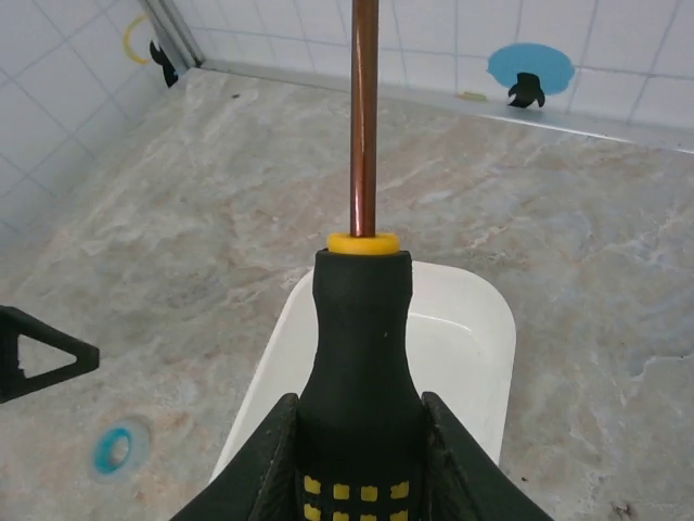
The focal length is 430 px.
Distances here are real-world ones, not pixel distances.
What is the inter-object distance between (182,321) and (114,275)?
0.418ft

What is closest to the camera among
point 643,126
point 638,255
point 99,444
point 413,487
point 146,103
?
point 413,487

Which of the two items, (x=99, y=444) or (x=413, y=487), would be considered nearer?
(x=413, y=487)

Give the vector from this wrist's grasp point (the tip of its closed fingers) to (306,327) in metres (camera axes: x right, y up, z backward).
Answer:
(-0.037, -0.017, -0.239)

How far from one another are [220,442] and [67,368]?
128mm

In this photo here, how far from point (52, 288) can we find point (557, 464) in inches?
21.46

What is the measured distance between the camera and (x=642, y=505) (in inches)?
10.06

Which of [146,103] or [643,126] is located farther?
[146,103]

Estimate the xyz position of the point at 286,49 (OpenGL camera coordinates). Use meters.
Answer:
(-0.094, 0.310, -0.619)

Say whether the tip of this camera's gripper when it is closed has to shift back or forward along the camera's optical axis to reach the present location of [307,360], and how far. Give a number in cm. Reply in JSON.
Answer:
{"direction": "forward", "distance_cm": 24.7}

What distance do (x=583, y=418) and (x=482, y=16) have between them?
387 millimetres

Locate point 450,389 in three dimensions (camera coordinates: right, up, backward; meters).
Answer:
(0.075, -0.096, -0.317)

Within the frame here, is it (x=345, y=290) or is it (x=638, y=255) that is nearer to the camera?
(x=345, y=290)

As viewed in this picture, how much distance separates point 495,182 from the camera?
0.415 m

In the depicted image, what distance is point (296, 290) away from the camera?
0.324 metres

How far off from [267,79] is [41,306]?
41.8 centimetres

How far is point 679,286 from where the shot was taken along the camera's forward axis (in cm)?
31.8

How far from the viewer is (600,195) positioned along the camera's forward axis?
377mm

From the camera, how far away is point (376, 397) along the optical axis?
0.245 ft

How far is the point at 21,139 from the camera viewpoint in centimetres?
58.5

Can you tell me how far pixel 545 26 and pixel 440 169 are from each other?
167 mm

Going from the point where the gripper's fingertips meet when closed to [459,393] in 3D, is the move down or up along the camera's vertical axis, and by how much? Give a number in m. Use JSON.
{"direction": "down", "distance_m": 0.063}

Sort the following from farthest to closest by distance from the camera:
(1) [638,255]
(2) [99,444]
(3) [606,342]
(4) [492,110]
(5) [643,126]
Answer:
(4) [492,110] → (5) [643,126] → (2) [99,444] → (1) [638,255] → (3) [606,342]

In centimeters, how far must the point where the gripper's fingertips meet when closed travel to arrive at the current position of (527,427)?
24.6

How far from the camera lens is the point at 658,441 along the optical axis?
27.0cm

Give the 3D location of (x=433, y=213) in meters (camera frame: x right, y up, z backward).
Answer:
(0.080, 0.047, -0.414)

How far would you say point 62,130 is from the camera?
2.048ft
